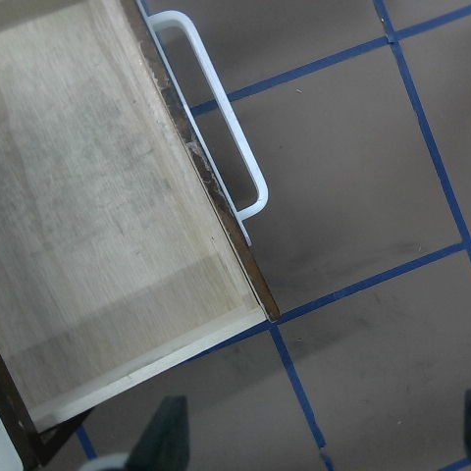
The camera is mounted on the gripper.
Tell me the sideways offset of the handle near [171, 19] relative to the end effector. Round it. Don't use digits.

Ten centimetres left.

To aim straight at the handle near [171, 19], how far up or down in the gripper frame should the gripper travel? Round it. Don't use digits.

Twenty centimetres up.

How far in front of the end effector tip, along its axis, is the handle near [171, 19]? Round it. Don't use digits.

Twenty centimetres.

